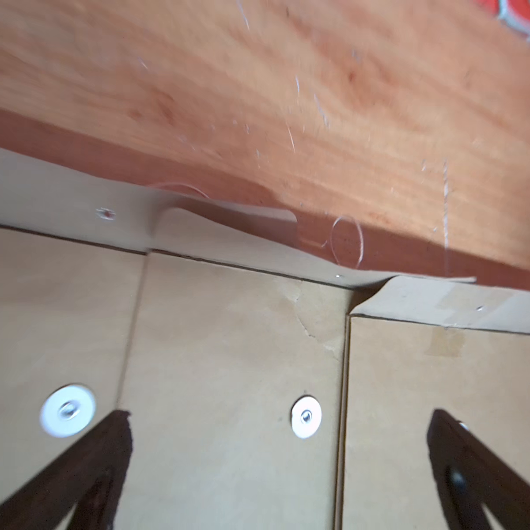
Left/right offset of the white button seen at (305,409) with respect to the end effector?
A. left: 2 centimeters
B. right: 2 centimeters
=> B
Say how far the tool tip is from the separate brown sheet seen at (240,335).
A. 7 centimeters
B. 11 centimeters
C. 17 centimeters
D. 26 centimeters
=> B
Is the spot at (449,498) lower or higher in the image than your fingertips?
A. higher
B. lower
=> B
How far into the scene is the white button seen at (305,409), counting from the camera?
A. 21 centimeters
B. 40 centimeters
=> A
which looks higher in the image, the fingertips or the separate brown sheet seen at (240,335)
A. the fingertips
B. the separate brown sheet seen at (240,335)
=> B
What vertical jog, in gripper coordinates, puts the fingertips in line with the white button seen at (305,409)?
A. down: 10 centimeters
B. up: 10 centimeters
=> A
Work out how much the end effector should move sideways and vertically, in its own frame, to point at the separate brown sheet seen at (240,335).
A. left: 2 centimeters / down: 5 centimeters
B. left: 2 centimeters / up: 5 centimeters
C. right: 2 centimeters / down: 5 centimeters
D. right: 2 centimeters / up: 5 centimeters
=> A
